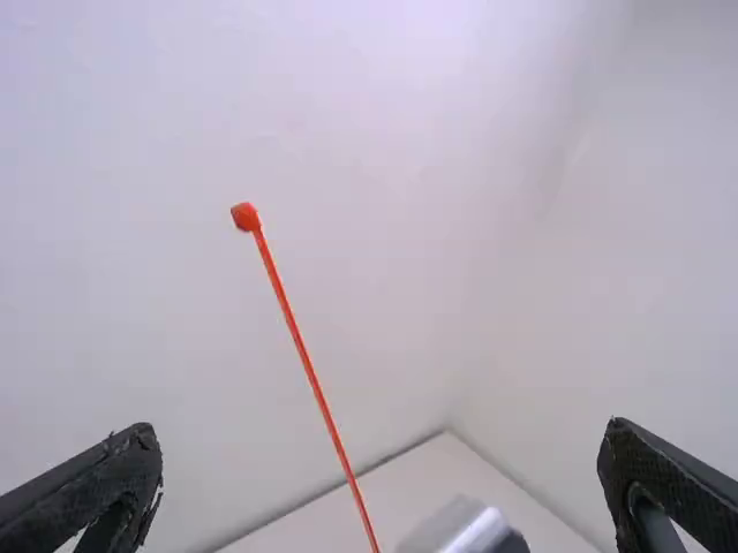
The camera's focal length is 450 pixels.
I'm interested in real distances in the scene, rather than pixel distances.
* **the spot at pixel [228, 112] to the spot at pixel [582, 98] straight line:** 0.74 m
* **the spot at pixel [473, 163] depth:** 0.68 m
* **camera range to the spot at pixel [180, 277]:** 0.41 m
* **depth reading for the spot at pixel [195, 123]:** 0.36 m
* **more remote of the spot at pixel [705, 234] and the spot at pixel [456, 452]:** the spot at pixel [456, 452]
* **direct distance the spot at pixel [456, 452]–the spot at pixel [195, 123]:** 0.90 m
